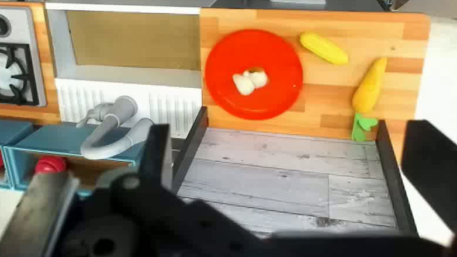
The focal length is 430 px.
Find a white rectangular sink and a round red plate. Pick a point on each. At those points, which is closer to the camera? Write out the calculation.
White rectangular sink: pixel (135, 0), depth: about 86.7 cm
Round red plate: pixel (274, 54), depth: about 76.0 cm
Comparison: 76.0 < 86.7
Closer to the camera: round red plate
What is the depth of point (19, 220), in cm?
9.8
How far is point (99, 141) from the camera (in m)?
0.761
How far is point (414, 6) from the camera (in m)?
1.096
